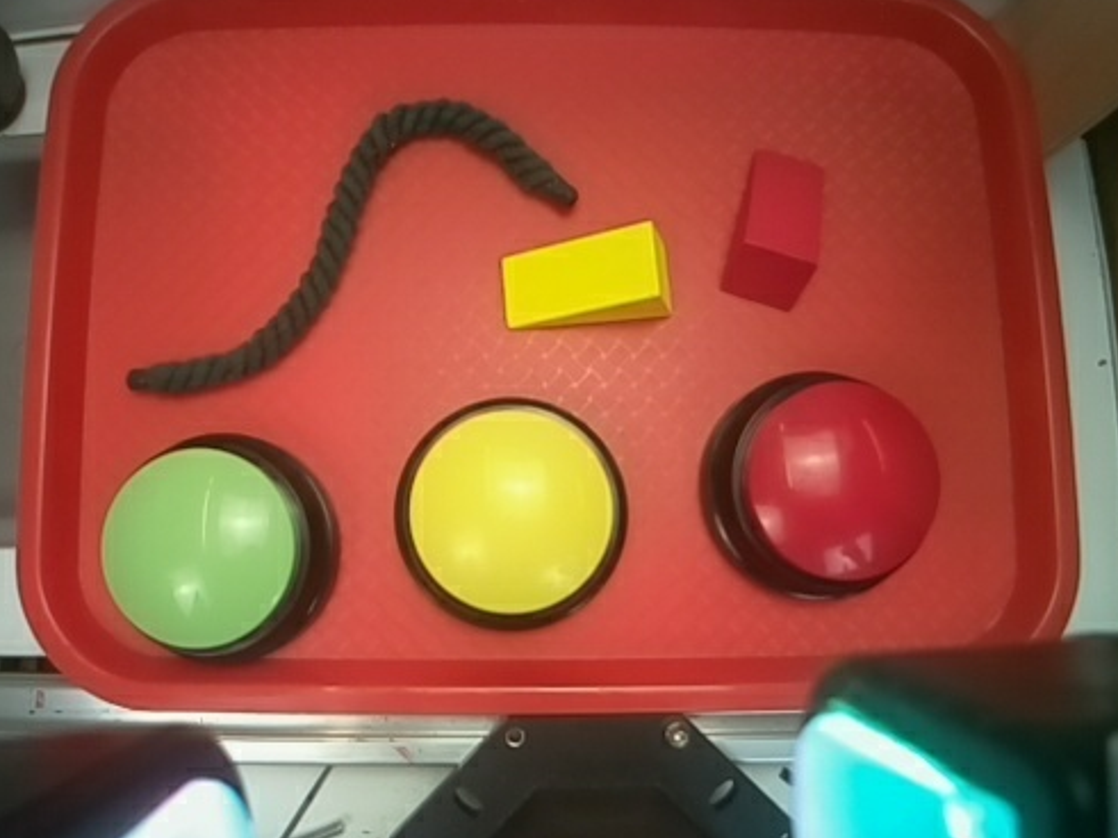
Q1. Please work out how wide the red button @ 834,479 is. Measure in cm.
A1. approx. 7.3 cm

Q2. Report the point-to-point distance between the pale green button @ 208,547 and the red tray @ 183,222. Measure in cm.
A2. approx. 15.1 cm

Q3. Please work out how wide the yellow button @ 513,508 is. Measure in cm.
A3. approx. 8.1 cm

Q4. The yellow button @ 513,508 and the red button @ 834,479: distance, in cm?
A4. approx. 11.5 cm

